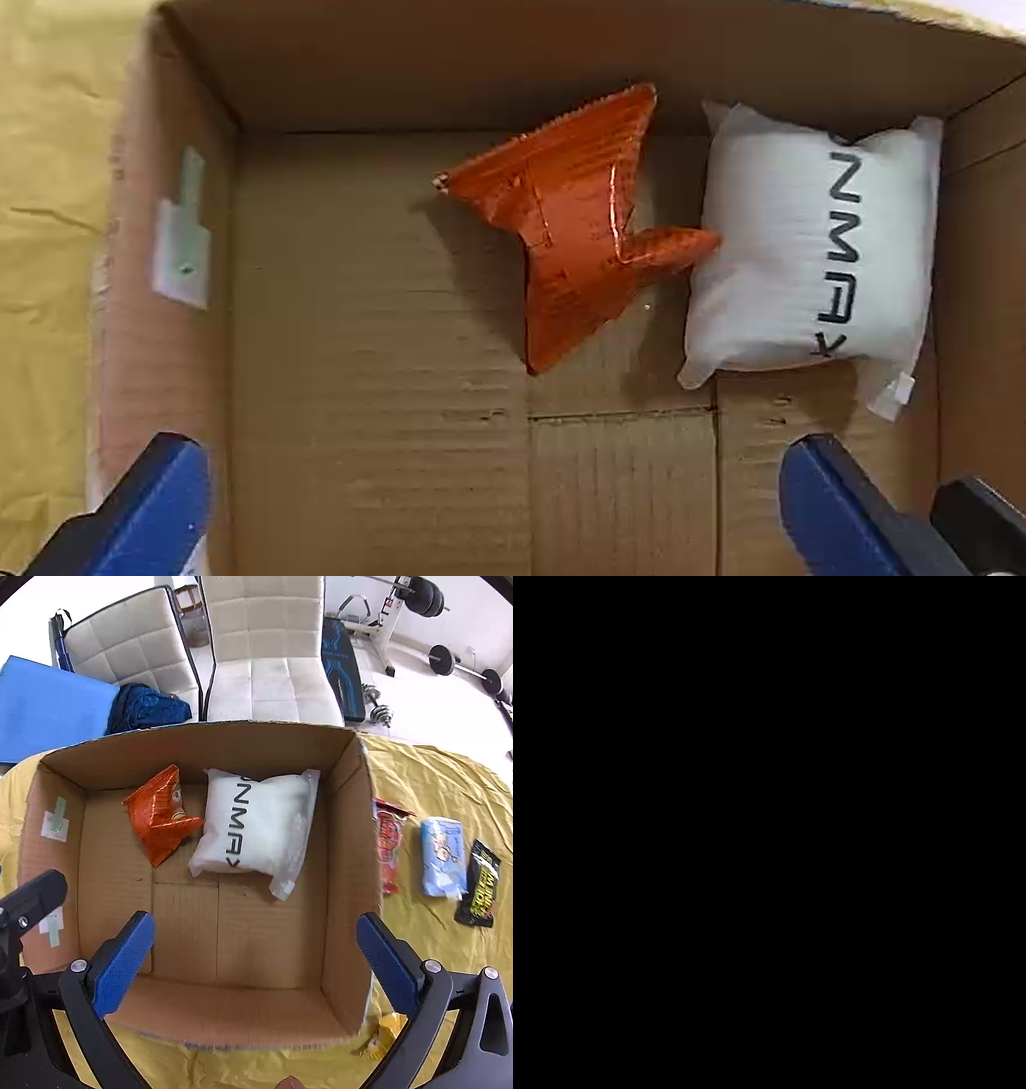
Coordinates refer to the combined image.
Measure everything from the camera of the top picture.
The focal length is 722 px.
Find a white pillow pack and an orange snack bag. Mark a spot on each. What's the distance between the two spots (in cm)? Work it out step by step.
White pillow pack: at (821, 245), depth ≈ 22.4 cm
Orange snack bag: at (581, 222), depth ≈ 22.8 cm
Gap across the image ≈ 8.3 cm
Depth gap = 22.8 - 22.4 = 0.4 cm
Total distance = √(gap across the image² + depth gap²) = √(8.3² + 0.4²) = 8.3 cm
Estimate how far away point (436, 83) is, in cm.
24.4
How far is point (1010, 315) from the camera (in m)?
0.23
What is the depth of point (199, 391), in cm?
22.6
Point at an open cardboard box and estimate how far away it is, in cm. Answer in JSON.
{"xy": [371, 70], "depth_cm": 23.2}
